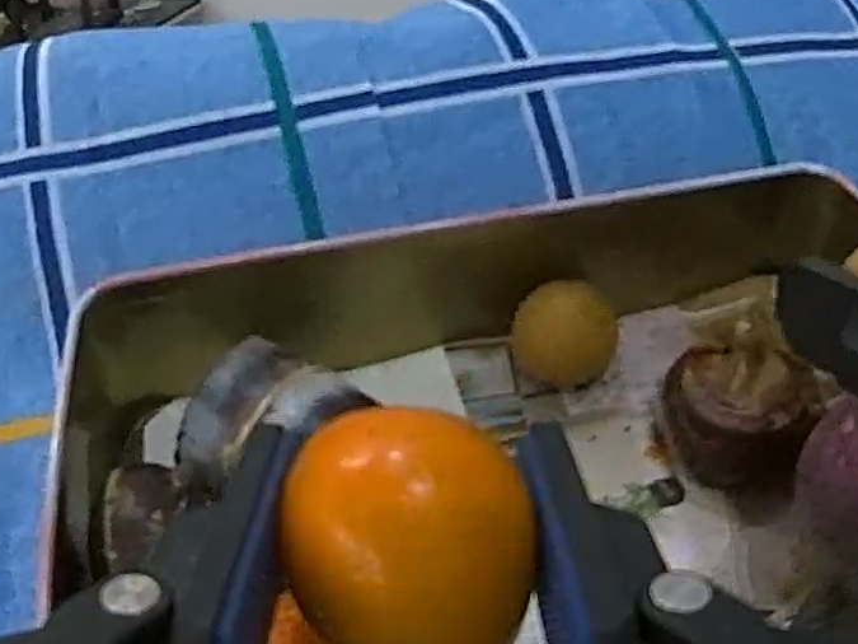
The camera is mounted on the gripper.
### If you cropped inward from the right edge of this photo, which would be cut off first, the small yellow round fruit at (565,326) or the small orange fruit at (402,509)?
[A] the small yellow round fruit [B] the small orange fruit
A

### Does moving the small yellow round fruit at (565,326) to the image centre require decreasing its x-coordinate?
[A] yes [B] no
A

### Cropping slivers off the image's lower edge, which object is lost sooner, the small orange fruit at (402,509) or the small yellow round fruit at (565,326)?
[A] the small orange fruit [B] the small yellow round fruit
A

